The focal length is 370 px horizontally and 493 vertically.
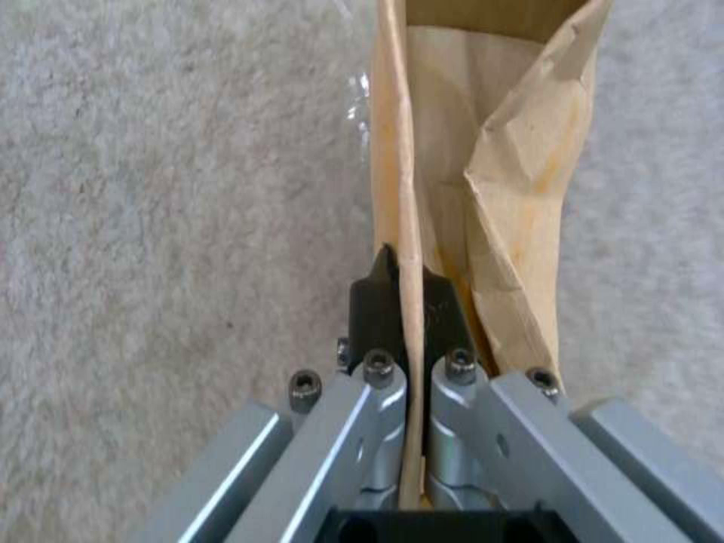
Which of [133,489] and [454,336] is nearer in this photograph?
[454,336]

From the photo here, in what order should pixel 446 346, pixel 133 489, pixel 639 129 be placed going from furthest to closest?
1. pixel 639 129
2. pixel 133 489
3. pixel 446 346

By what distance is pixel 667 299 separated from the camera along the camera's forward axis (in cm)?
17.9

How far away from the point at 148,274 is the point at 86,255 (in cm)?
3.1

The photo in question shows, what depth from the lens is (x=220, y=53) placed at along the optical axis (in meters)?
0.184

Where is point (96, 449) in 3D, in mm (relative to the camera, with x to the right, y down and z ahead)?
(-120, 60, 164)

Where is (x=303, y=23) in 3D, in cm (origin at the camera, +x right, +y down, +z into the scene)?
(-3.0, -9.5, 18.7)

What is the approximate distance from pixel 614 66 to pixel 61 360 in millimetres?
294

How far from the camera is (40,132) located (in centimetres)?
17.8

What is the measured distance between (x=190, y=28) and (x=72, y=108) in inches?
2.53

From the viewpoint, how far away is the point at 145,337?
169 millimetres

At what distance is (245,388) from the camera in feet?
0.550

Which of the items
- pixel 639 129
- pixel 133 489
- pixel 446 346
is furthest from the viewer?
pixel 639 129

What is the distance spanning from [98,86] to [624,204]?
268 millimetres

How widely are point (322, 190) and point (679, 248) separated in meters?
0.179

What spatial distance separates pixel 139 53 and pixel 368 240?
0.443ft

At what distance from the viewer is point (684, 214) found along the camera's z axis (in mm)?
184

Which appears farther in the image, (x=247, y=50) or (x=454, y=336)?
(x=247, y=50)

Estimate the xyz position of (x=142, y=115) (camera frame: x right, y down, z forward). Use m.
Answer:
(-0.108, -0.058, 0.180)

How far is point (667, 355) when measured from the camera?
0.176 metres

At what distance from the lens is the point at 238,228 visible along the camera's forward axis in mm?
175

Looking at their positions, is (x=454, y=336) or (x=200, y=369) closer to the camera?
(x=454, y=336)

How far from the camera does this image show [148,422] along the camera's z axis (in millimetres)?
166
